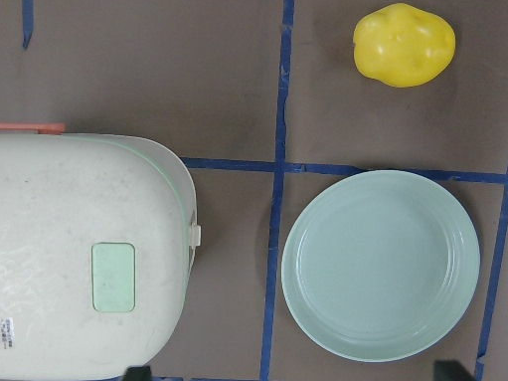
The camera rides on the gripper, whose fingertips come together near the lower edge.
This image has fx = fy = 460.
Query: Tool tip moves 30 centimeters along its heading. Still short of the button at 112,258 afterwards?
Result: No.
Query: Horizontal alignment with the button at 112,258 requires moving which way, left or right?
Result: Left.
